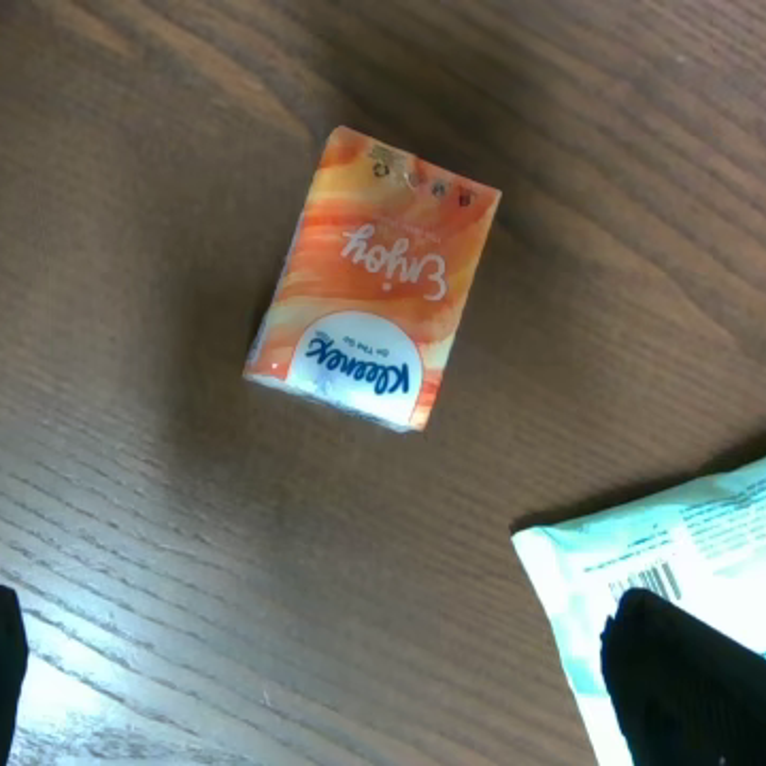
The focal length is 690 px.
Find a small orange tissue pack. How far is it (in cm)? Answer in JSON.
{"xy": [396, 220], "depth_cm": 19.3}
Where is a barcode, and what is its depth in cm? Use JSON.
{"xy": [656, 573], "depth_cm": 20.7}
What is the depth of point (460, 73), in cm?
22.9
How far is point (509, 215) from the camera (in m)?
0.228
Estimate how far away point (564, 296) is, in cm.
22.9
